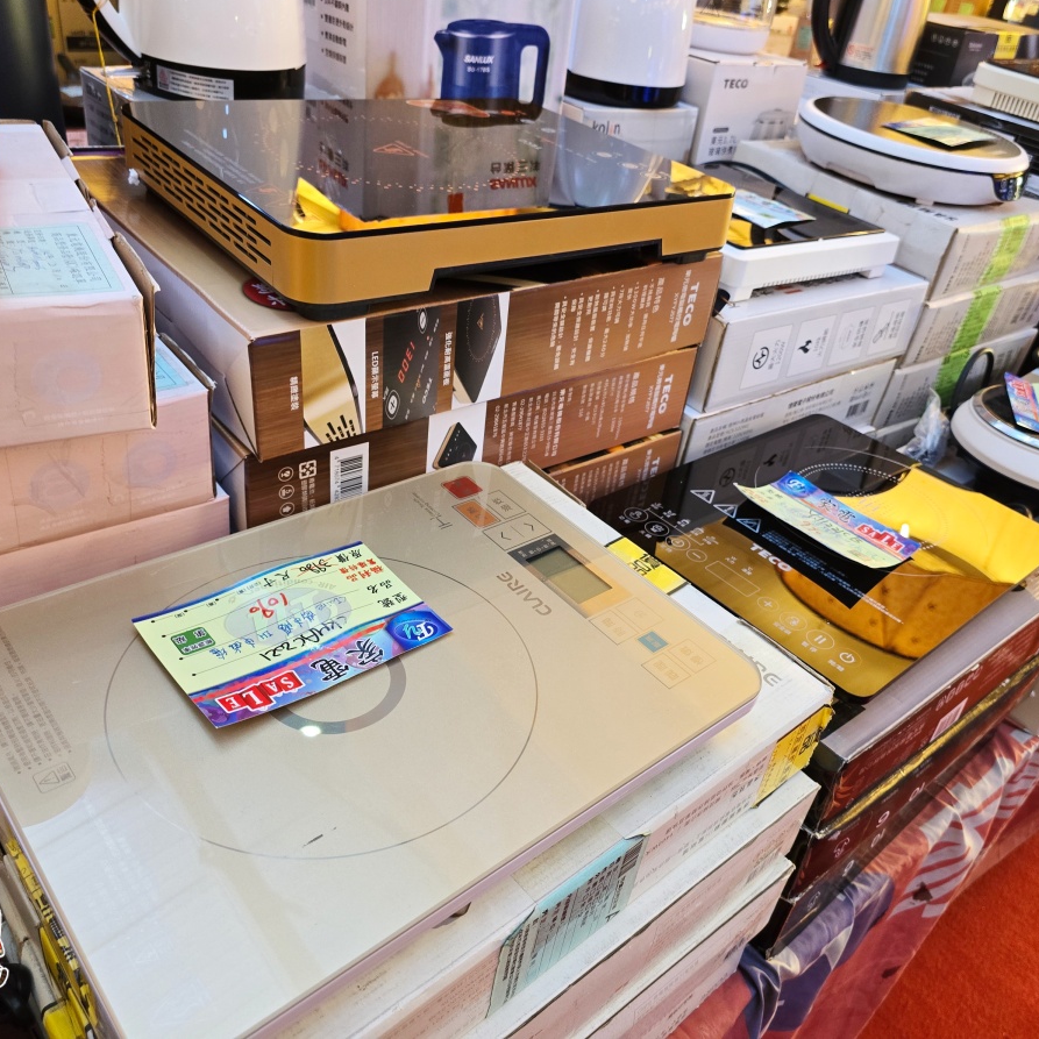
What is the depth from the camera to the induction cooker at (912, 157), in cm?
123.7
